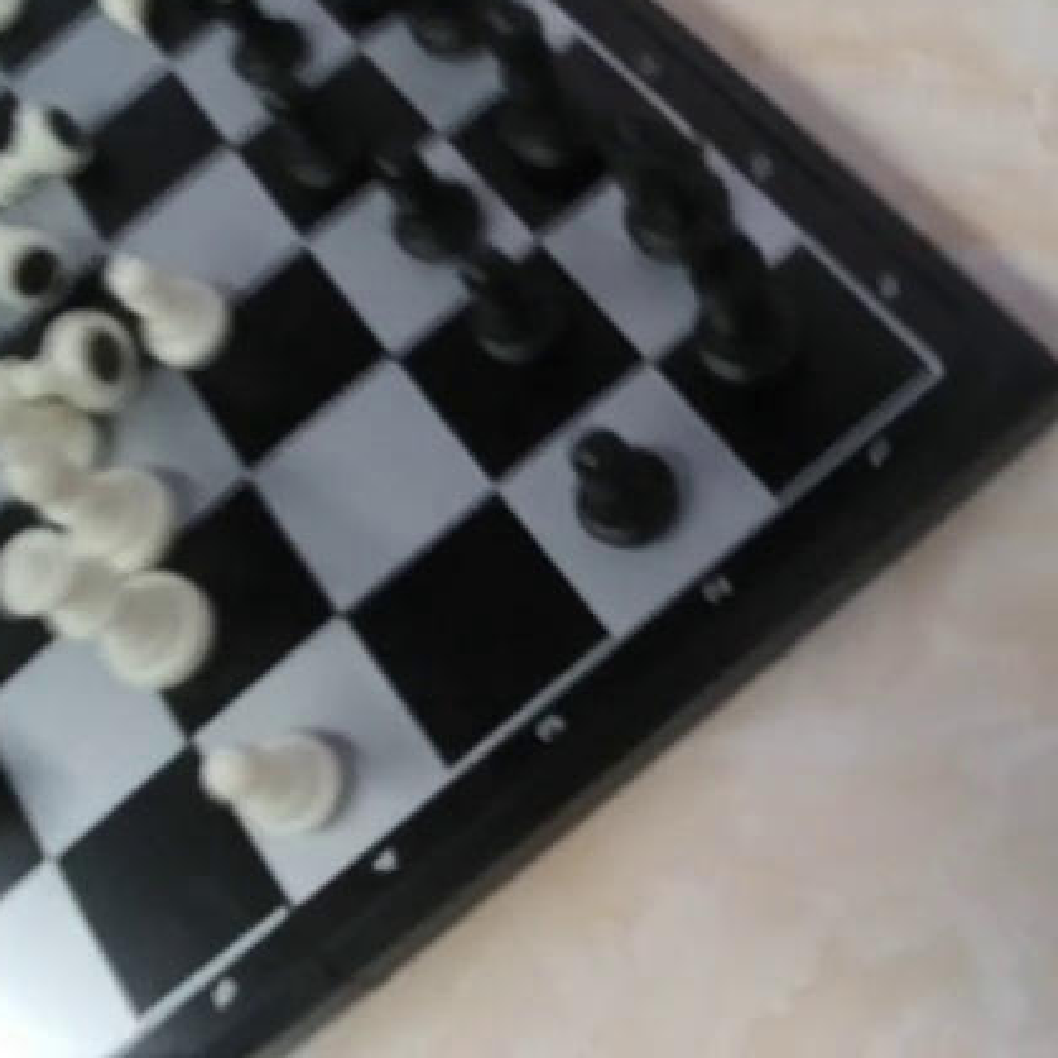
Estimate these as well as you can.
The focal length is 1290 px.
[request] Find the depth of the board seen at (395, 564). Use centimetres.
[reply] 20.2 cm
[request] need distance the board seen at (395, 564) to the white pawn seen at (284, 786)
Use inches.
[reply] 1.5 in
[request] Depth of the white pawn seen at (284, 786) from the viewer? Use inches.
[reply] 7.2 in
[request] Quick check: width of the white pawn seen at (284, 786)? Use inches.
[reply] 0.8 in
